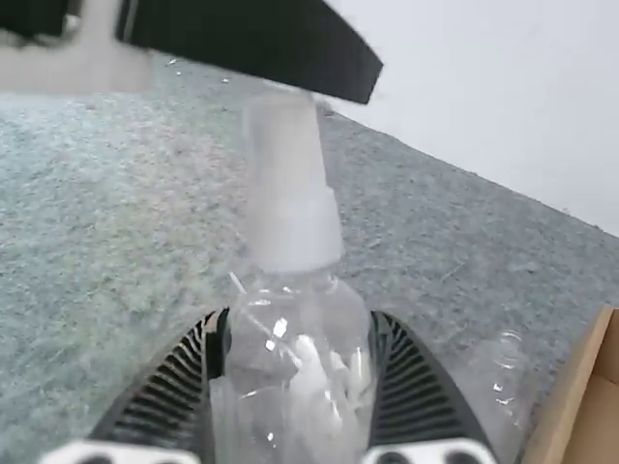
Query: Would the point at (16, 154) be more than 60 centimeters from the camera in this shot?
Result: No
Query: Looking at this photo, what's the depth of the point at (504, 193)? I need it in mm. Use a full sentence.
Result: The camera is separated from the point at (504, 193) by 508 millimeters.
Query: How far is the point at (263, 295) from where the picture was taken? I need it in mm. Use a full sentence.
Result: The point at (263, 295) appears at a camera distance of 123 millimeters.
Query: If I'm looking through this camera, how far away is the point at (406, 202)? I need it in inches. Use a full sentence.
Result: Relative to the camera, the point at (406, 202) sits at a depth of 18.6 inches.
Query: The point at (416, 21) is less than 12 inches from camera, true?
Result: No
